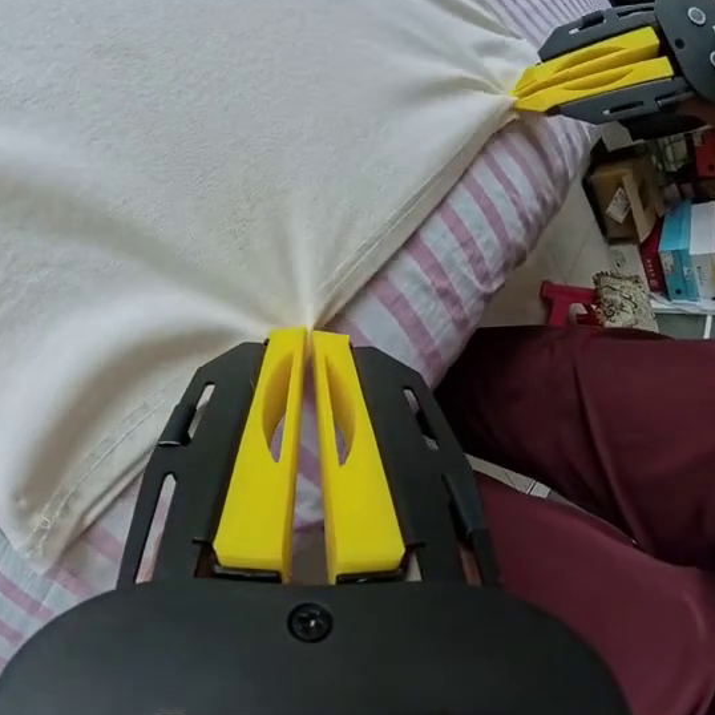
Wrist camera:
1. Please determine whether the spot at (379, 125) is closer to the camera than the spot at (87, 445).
no
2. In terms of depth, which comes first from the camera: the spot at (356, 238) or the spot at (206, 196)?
the spot at (206, 196)
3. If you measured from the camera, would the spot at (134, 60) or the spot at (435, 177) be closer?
the spot at (134, 60)
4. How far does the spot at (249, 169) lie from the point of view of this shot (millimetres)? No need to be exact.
about 196mm
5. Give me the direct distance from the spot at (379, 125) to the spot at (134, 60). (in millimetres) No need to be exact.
about 171mm
